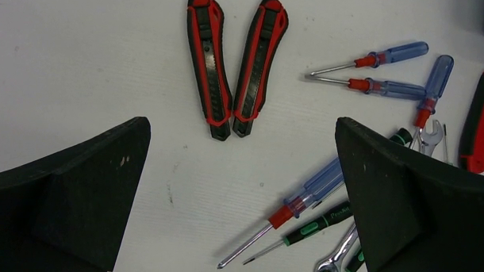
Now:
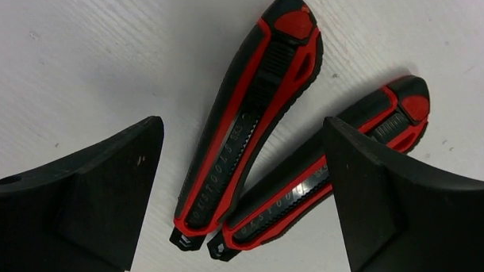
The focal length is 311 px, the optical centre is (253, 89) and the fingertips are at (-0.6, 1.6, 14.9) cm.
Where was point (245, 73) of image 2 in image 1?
[194, 27]
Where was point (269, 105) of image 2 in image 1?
[212, 33]
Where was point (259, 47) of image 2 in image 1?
[192, 16]
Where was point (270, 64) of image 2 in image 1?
[201, 18]
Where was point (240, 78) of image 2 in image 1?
[193, 30]
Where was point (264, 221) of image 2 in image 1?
[251, 96]
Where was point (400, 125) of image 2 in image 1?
[273, 15]
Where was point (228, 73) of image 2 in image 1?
[188, 34]
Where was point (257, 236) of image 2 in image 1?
[254, 107]
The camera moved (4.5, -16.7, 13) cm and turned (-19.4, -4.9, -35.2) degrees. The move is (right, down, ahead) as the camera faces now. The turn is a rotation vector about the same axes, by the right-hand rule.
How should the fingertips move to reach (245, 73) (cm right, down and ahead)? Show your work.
In image 1: (194, 27)
Lens distortion: small
Corrected for the turn = (194, 27) rotated by (19.4, 4.9, 35.2) degrees = (301, -107)
Parallax in y = -107 - 73 = -180 px
Pixels from centre = -107 - 89 = -196 px
Depth = (focal length × move down - pixels from centre × move ahead) / parallax = (311 × (-16.7) - (-196) × 13) / (-180) = (-5193.7 - (-2548)) / (-180) = -2645.7 / (-180) = 14.7 cm
Right of the camera = (x - centre x) × depth / focal length = (245 - 253) × 14.7 / 311 = -0.4 cm
Down from the camera = (y - centre y) × depth / focal length = (73 - 89) × 14.7 / 311 = -0.8 cm
Offset = (right, down, depth) - fingertips = (-0.4, -0.8, 14.7) - (-0.6, 1.6, 14.9) = (0.2, -2.4, -0.2) cm
Between the fingers? no
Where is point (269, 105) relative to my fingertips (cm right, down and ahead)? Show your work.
In image 1: (212, 33)
Lens distortion: small
Corrected for the turn = (212, 33) rotated by (19.4, 4.9, 35.2) degrees = (313, -88)
Parallax in y = -88 - 105 = -193 px
Pixels from centre = -88 - 89 = -177 px
Depth = (focal length × move down - pixels from centre × move ahead) / parallax = (311 × (-16.7) - (-177) × 13) / (-193) = (-5193.7 - (-2301)) / (-193) = -2892.7 / (-193) = 15.0 cm
Right of the camera = (x - centre x) × depth / focal length = (269 - 253) × 15.0 / 311 = 0.8 cm
Down from the camera = (y - centre y) × depth / focal length = (105 - 89) × 15.0 / 311 = 0.8 cm
Offset = (right, down, depth) - fingertips = (0.8, 0.8, 15.0) - (-0.6, 1.6, 14.9) = (1.4, -0.8, 0.1) cm
Between the fingers? maybe
